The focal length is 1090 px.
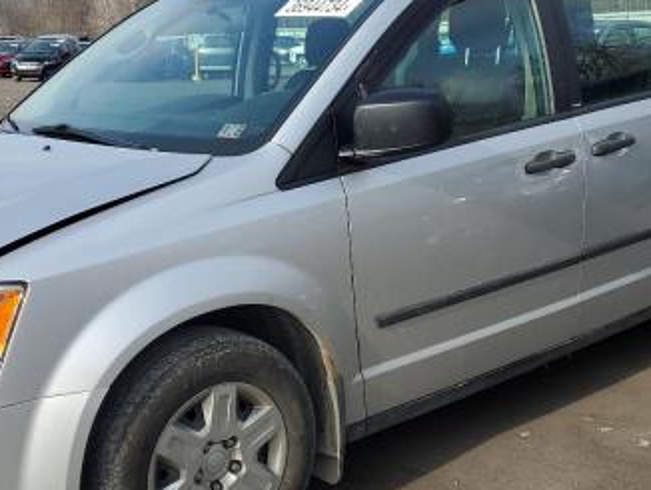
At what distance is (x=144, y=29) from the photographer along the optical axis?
4.49 metres

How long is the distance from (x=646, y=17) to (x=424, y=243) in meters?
1.82

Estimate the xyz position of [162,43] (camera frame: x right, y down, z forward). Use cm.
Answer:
(-64, -79, 428)

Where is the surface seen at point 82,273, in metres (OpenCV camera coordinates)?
(-0.64, 0.07, 2.87)

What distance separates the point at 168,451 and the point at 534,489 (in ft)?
4.76

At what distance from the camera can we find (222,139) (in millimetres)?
3461

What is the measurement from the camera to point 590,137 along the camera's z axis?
169 inches

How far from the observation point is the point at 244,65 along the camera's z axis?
3851 millimetres

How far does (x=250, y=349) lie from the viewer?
3194 mm

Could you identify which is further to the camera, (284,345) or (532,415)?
(532,415)

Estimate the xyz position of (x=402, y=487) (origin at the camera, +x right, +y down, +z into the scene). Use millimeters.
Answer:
(276, 870, 3925)

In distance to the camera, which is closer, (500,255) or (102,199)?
(102,199)

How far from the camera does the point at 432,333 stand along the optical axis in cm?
378

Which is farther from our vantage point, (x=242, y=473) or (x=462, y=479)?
(x=462, y=479)

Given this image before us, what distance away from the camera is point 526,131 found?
4075 mm

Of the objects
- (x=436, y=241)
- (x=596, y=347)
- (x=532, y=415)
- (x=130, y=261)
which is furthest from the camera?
(x=596, y=347)

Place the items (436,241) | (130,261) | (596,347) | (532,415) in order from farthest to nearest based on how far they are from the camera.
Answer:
(596,347)
(532,415)
(436,241)
(130,261)

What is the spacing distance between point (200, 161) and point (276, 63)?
626 millimetres

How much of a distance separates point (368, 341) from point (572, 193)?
114cm

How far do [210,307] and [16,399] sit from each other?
0.61m

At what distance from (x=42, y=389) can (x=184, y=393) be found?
16.5 inches

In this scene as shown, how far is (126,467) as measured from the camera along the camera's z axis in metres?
2.95

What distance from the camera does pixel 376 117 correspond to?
133 inches
